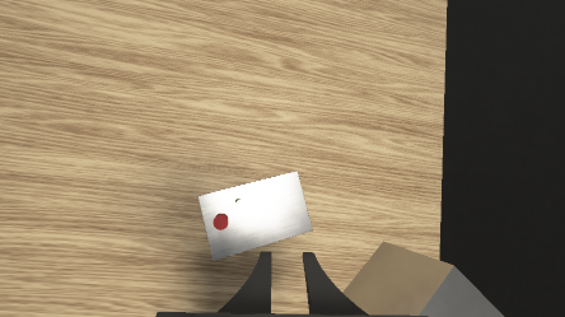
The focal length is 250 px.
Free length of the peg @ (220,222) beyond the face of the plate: 0.9 inches
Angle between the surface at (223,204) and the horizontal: 0 degrees
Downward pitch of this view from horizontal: 76 degrees
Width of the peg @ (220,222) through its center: 0.7 inches
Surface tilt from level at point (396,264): 90 degrees
